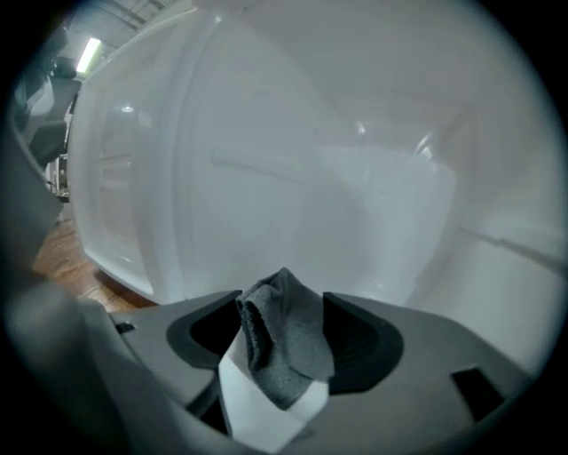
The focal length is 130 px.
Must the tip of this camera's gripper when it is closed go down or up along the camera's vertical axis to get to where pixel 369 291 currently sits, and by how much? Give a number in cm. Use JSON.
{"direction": "down", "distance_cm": 2.9}

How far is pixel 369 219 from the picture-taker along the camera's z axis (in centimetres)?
14.1

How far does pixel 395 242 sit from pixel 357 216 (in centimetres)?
5.4

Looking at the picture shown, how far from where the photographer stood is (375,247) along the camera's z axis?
141 mm

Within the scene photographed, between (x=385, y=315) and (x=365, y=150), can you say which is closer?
(x=385, y=315)

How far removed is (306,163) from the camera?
0.16 metres

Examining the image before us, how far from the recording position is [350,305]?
76mm

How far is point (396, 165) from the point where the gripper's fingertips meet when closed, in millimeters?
177

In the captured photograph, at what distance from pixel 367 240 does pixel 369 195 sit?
5.2cm

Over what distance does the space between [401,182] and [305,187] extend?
0.11 meters

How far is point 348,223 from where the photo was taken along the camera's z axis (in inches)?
6.09

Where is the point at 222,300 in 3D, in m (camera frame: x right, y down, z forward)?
(-0.041, 0.050, 0.079)

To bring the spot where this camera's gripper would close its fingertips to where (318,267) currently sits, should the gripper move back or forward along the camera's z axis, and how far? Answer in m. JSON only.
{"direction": "forward", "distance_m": 0.054}

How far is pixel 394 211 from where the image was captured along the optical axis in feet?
0.41

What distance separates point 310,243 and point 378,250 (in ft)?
0.28

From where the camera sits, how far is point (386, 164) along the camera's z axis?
0.12 metres

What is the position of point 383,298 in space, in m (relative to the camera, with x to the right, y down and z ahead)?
(0.128, 0.091, 0.136)

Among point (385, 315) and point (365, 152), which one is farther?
point (365, 152)

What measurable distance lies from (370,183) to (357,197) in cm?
2.3

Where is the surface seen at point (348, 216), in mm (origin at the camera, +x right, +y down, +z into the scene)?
(79, -13, 154)

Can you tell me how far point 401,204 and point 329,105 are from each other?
15.2 cm

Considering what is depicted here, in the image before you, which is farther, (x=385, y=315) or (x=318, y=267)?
(x=318, y=267)

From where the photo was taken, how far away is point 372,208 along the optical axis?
13.8 centimetres

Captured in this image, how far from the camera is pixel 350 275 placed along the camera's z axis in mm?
156

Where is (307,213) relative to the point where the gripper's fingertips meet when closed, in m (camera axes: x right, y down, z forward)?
(0.036, -0.069, 0.055)
